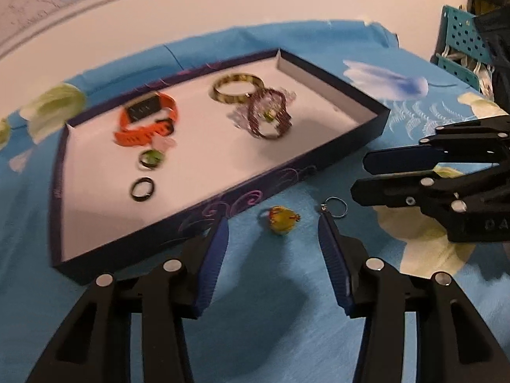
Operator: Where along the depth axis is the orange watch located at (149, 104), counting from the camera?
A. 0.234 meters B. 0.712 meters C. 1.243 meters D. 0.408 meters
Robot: A
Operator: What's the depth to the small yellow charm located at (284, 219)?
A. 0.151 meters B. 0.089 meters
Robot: A
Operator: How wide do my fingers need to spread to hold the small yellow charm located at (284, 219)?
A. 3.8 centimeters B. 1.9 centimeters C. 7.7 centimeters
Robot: B
